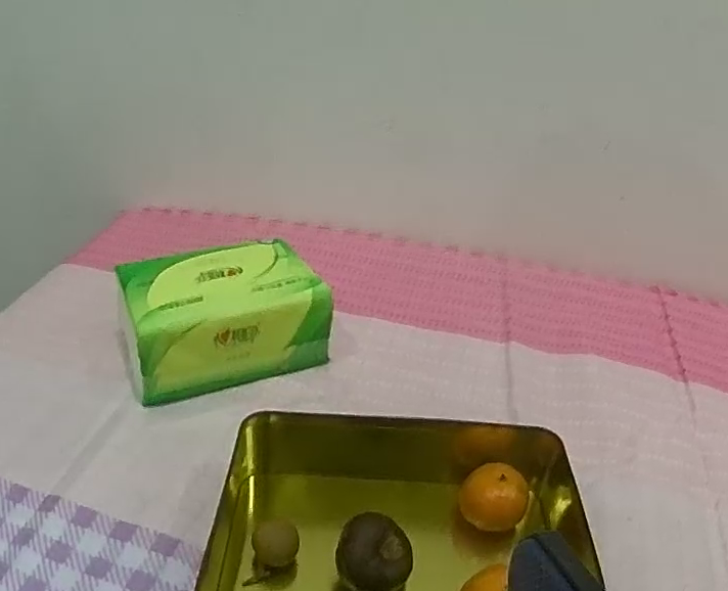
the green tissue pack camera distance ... 15.1 inches
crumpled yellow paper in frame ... 0
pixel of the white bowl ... not in the image
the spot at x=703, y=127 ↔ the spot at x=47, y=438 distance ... 23.2 inches
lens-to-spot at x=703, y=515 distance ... 13.4 inches
